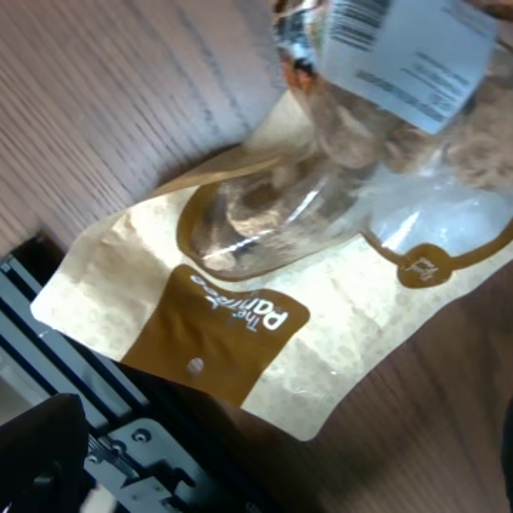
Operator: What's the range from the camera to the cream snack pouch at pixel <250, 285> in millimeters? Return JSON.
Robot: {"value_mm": 197}
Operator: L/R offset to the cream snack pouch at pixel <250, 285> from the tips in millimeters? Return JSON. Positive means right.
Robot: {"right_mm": -9}
